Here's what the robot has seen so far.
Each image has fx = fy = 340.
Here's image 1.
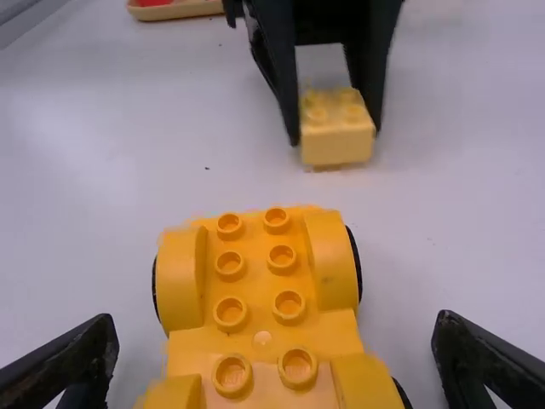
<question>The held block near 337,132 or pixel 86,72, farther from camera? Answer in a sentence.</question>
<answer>Comparing the held block near 337,132 with pixel 86,72, the object at greater depth is pixel 86,72.</answer>
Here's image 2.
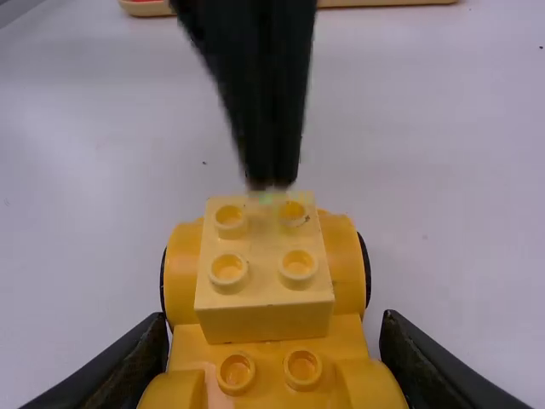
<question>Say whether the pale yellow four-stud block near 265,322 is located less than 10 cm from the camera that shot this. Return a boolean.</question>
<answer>True</answer>
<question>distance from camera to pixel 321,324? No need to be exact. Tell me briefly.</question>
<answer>Pixel 321,324 is at a depth of 8 cm.</answer>
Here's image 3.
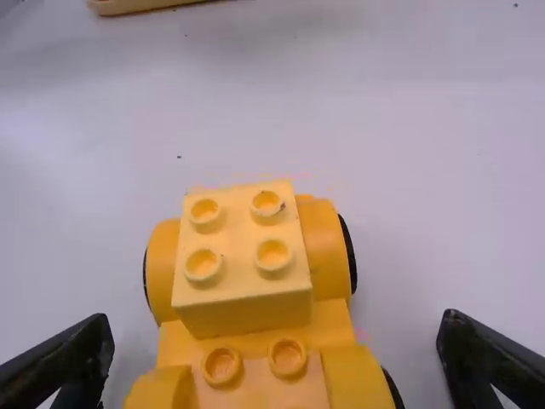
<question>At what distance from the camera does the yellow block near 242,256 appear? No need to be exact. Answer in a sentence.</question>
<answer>The scene depth at the yellow block near 242,256 is 8 cm.</answer>
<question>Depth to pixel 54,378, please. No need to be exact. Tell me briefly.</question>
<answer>Pixel 54,378 is at a depth of 7 cm.</answer>
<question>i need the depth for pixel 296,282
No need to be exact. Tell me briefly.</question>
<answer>From the lens, pixel 296,282 is about 7 cm away.</answer>
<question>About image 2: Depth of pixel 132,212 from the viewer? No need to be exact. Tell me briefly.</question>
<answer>The distance between the lens and pixel 132,212 is 15 cm.</answer>
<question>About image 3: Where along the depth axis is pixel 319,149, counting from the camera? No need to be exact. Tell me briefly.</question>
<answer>In camera coordinates, pixel 319,149 has a depth of 17 cm.</answer>
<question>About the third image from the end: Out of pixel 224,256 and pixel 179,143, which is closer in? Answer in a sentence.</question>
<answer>Weighing pixel 224,256 against pixel 179,143 for camera distance, the nearer is pixel 224,256.</answer>
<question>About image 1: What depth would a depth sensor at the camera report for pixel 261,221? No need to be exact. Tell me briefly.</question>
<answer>Looking through the camera, pixel 261,221 is about 12 cm away.</answer>
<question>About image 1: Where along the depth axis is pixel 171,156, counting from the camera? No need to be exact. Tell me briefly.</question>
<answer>The camera is separated from pixel 171,156 by 18 cm.</answer>
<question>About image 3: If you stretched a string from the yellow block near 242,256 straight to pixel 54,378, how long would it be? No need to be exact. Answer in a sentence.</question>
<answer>As the crow flies, the yellow block near 242,256 to pixel 54,378 is 5 cm.</answer>
